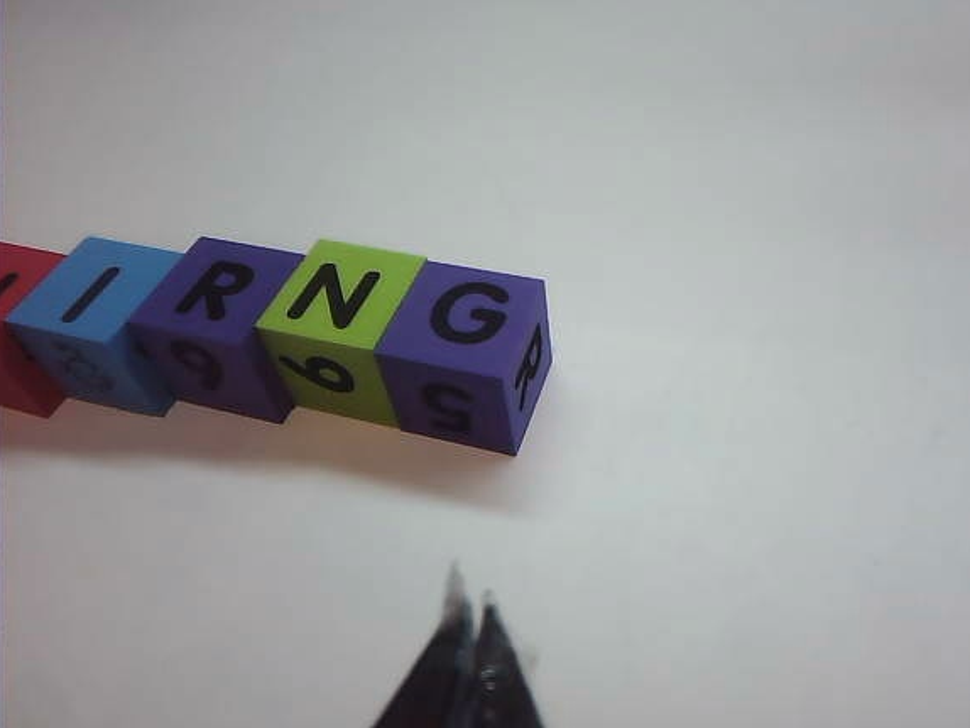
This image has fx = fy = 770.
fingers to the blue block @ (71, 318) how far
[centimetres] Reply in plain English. Straight-line range from the fingertips to the blue block @ (71, 318): 26.9 cm.
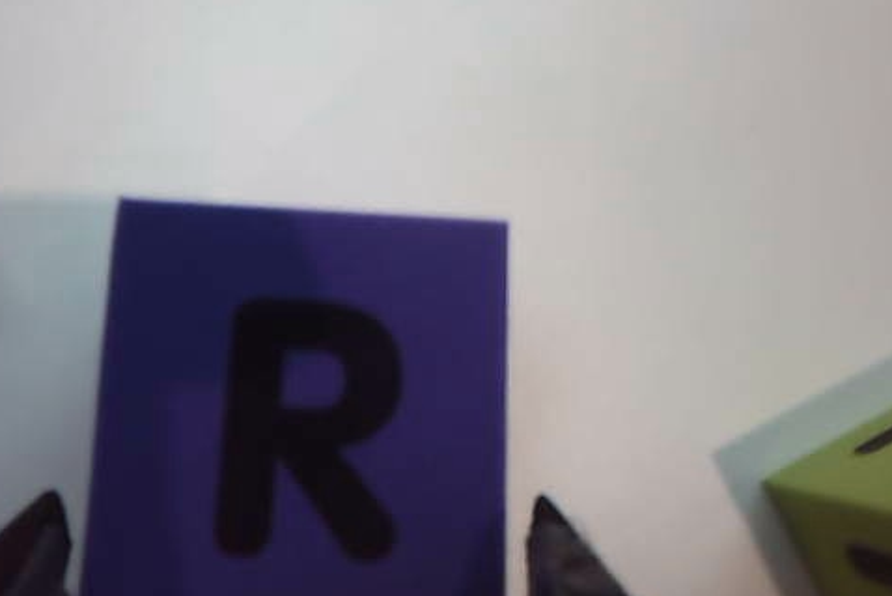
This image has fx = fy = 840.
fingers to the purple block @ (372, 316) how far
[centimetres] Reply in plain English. Straight-line range from the fingertips to the purple block @ (372, 316): 2.5 cm.
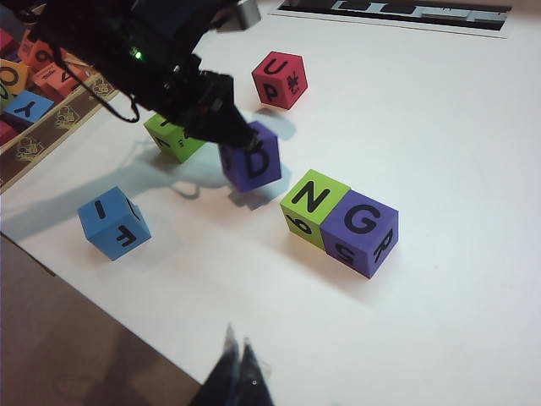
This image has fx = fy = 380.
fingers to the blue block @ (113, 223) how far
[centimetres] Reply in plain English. Straight-line range from the fingertips to the blue block @ (113, 223): 35.8 cm.
